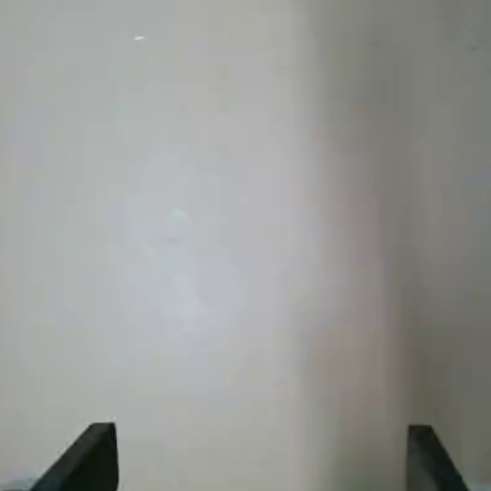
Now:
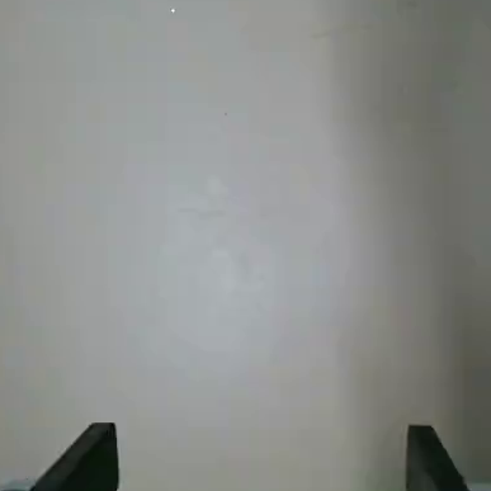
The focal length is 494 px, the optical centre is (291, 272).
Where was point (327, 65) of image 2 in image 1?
[292, 96]
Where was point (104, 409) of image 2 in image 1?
[63, 429]
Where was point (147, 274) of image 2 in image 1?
[108, 296]
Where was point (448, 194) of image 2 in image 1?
[407, 224]
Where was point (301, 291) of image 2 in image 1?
[263, 315]
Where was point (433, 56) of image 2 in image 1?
[395, 91]
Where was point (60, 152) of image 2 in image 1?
[18, 173]
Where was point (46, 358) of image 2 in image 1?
[2, 378]
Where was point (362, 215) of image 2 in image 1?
[323, 242]
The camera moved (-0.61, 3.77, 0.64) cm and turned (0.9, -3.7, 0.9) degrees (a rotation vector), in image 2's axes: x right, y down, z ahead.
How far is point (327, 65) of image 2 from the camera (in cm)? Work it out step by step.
Match in image 1: (292, 96)
Lens distortion: small
With the camera's turn undone = (292, 96) rotated by (-0.9, 3.7, -0.9) degrees = (321, 104)
Shift in y = 104 − 65 = 39 px
Pixels from centre = 104 − 272 = -168 px
Depth = (focal length × move down − pixels from centre × move ahead) ÷ shift = (494 × 3.77 − (-168) × 0.64) ÷ 39 = (1862.38 − (-107.52)) ÷ 39 = 1969.9 ÷ 39 = 50.5 cm
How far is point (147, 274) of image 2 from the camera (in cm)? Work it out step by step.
Match in image 1: (108, 296)
Lens distortion: small
With the camera's turn undone = (108, 296) rotated by (-0.9, 3.7, -0.9) degrees = (144, 306)
Shift in y = 306 − 274 = 32 px
Pixels from centre = 306 − 272 = 34 px
Depth = (focal length × move down − pixels from centre × move ahead) ÷ shift = (494 × 3.77 − 34 × 0.64) ÷ 32 = (1862.38 − 21.76) ÷ 32 = 1840.62 ÷ 32 = 57.5 cm
